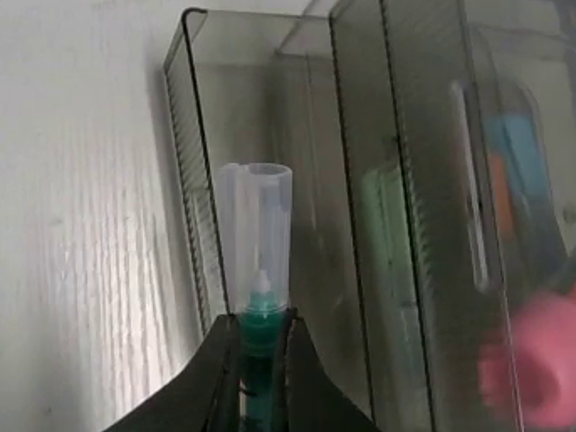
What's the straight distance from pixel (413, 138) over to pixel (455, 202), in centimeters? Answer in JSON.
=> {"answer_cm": 3.6}
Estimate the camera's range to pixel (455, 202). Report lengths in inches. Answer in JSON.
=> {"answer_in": 9.1}
